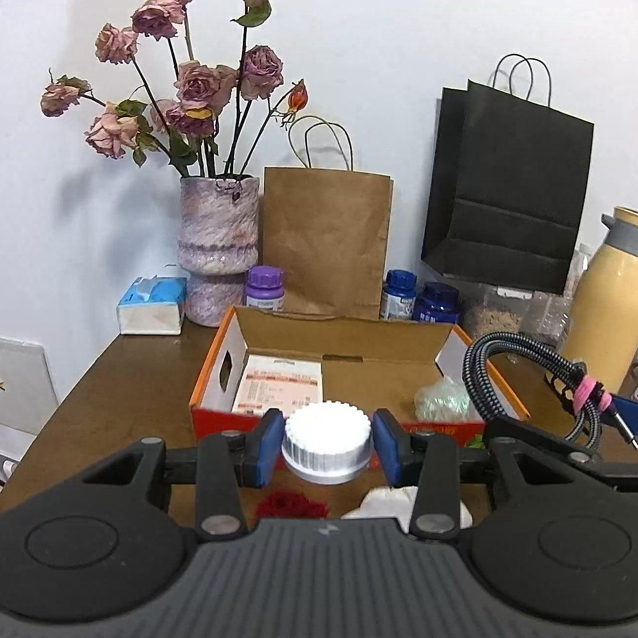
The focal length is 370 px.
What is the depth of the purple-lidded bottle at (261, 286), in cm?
56.5
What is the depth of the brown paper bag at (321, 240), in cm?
60.2
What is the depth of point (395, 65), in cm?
50.2
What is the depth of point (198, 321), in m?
0.571
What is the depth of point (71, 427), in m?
0.319
